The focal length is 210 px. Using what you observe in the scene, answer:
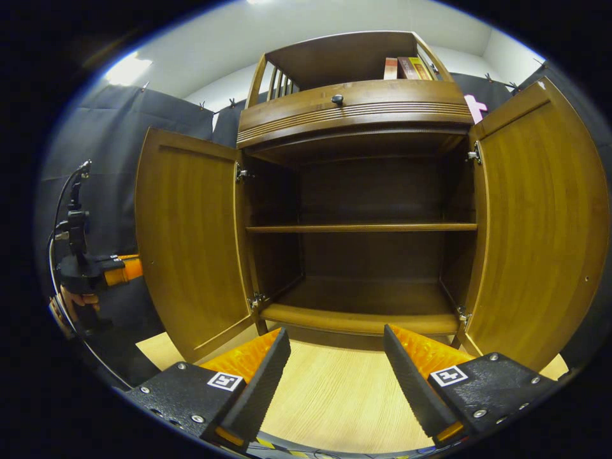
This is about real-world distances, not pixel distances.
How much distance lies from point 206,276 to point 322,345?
38.3cm

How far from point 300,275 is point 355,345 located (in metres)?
0.42

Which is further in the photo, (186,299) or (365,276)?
(365,276)

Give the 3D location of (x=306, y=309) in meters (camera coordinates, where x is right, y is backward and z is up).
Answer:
(-0.002, -0.573, -0.272)

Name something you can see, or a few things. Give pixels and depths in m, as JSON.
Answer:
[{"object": "wooden shoe cabinet", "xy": [358, 108], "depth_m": 0.350}]

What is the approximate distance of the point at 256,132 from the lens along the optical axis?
0.46 metres

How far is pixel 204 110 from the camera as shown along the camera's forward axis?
107.6 cm

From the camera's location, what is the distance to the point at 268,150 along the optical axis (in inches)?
18.80

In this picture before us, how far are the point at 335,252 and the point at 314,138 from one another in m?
0.54

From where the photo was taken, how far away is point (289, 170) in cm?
72.8

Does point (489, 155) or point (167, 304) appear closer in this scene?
point (489, 155)

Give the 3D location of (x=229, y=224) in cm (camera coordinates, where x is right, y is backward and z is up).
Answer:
(-18.8, -47.9, 1.4)

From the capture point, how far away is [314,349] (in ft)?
1.59

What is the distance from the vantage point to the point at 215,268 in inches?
17.25

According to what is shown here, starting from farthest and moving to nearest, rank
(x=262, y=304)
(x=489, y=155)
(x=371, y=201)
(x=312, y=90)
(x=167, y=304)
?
(x=371, y=201), (x=262, y=304), (x=312, y=90), (x=167, y=304), (x=489, y=155)

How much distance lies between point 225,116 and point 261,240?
44.97 inches

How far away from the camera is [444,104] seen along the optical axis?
27.1cm

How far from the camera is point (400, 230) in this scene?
35.3 centimetres
